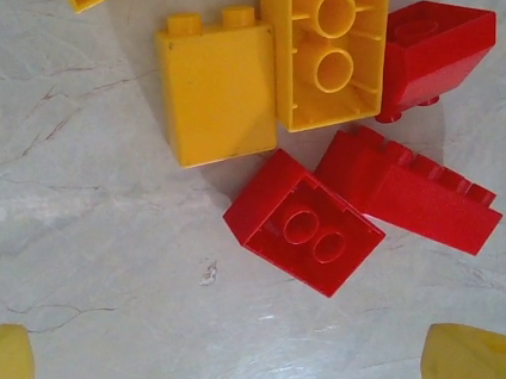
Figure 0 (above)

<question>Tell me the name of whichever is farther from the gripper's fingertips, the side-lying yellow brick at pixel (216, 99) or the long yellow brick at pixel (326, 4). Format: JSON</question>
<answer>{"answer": "long yellow brick"}</answer>
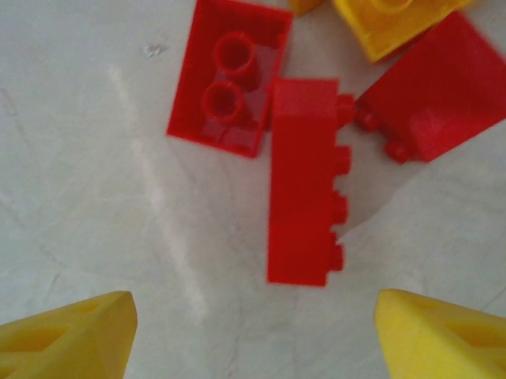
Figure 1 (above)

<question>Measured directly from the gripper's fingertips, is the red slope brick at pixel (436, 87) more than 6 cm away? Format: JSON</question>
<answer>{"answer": true}</answer>
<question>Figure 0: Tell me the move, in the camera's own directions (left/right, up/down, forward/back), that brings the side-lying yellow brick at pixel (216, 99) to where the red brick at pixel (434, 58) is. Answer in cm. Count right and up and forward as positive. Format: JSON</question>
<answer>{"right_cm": 6.2, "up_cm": 1.2, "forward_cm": -0.1}</answer>
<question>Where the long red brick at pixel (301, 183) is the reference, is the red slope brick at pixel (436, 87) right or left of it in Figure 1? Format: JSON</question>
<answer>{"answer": "right"}</answer>
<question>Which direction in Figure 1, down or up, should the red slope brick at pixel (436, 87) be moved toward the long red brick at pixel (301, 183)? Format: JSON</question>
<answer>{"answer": "down"}</answer>
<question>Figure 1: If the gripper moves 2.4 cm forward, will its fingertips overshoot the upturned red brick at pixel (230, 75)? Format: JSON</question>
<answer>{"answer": false}</answer>
